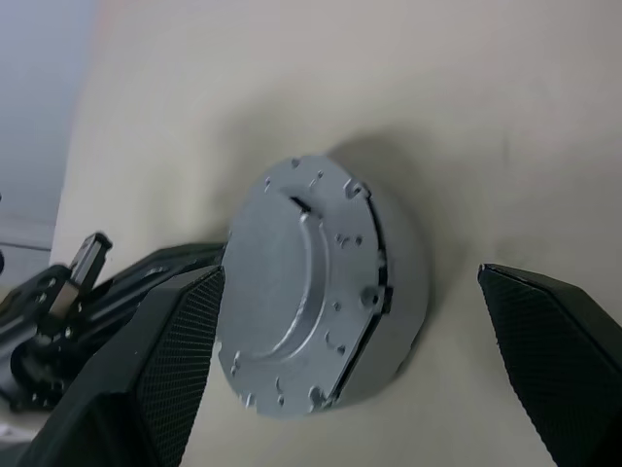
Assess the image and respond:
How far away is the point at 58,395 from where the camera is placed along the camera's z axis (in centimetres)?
17.8

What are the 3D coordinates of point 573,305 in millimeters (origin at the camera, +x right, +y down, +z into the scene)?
(49, 13, 70)

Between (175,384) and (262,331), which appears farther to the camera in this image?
(262,331)

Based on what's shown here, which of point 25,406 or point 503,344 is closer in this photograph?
point 503,344

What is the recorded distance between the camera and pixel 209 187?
0.26 m

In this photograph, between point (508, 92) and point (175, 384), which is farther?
point (508, 92)

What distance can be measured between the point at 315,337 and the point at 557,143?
8.8cm

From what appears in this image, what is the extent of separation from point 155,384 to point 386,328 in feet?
0.23

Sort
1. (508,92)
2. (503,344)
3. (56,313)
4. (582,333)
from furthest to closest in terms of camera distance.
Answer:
(56,313) > (508,92) > (503,344) > (582,333)

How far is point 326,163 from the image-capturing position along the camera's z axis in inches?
4.96

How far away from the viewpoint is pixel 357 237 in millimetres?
111

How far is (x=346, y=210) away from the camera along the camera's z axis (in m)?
0.12

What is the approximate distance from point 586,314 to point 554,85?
75mm

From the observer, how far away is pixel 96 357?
0.06 m

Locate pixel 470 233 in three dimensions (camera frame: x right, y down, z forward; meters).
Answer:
(0.051, -0.001, 0.121)

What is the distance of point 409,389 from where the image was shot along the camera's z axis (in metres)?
0.13

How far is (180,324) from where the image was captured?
71 mm

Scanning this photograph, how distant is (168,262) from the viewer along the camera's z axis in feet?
0.55

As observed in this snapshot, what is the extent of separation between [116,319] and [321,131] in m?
0.12

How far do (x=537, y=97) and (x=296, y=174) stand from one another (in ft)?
0.25

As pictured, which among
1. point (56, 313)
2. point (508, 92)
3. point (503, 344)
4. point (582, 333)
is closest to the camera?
point (582, 333)

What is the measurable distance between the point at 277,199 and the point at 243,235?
0.02 meters

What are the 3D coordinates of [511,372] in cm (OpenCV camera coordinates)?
(4.5, 3.0, 8.5)
